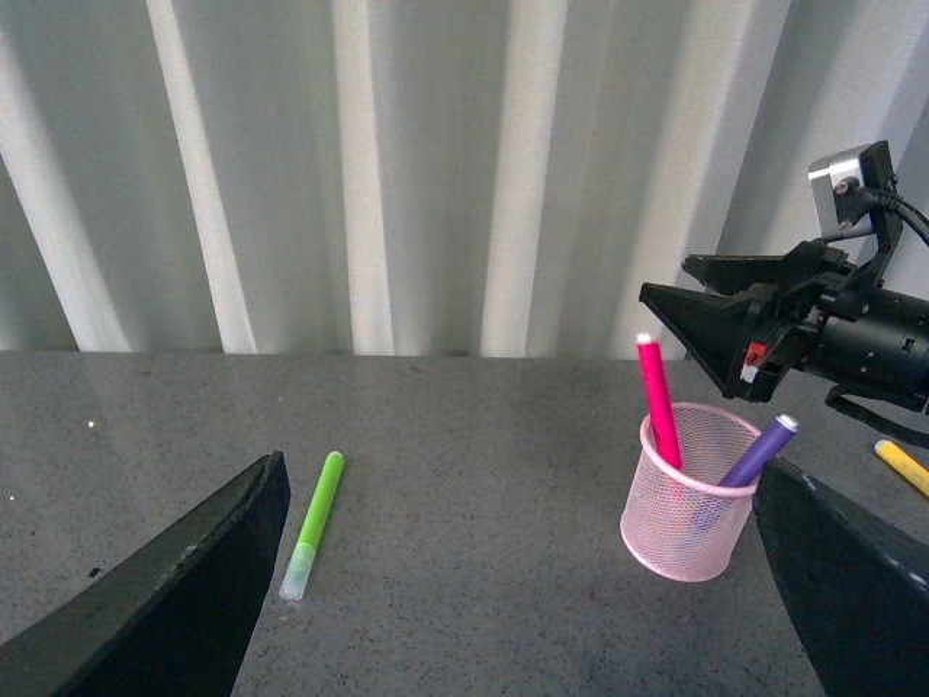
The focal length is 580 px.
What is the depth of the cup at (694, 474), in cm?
41.6
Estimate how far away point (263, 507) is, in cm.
8.8
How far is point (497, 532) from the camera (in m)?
0.440
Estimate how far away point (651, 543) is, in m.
0.409
